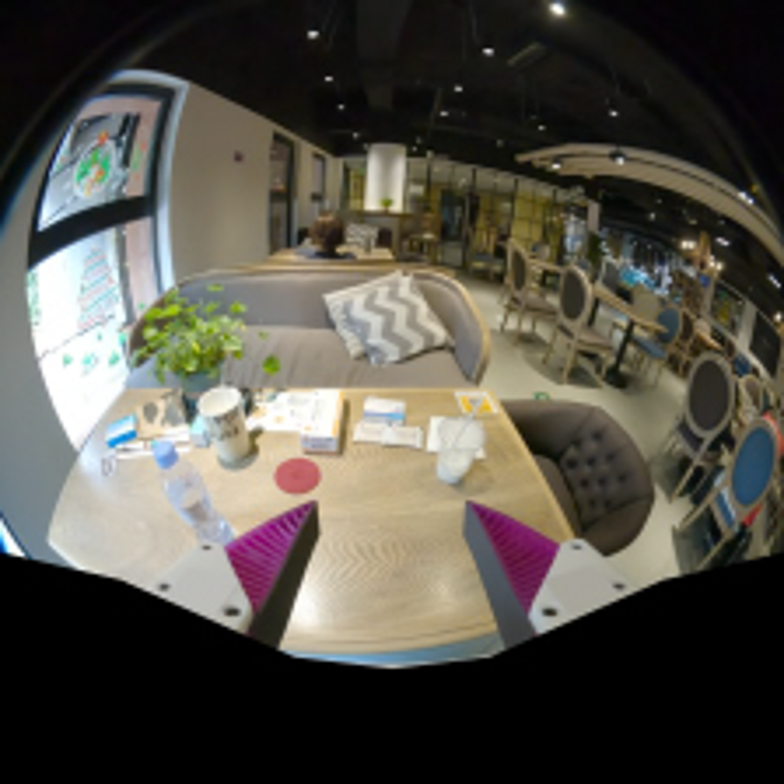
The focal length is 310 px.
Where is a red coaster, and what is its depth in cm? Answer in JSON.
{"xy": [299, 474], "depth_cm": 55.3}
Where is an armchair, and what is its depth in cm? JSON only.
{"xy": [589, 463], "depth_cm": 84.1}
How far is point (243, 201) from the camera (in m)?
2.25
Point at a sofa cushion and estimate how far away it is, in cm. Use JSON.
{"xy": [393, 320], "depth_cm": 137.6}
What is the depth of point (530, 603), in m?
0.06
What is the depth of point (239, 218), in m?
2.27
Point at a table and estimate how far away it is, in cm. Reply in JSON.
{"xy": [386, 526], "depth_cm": 47.8}
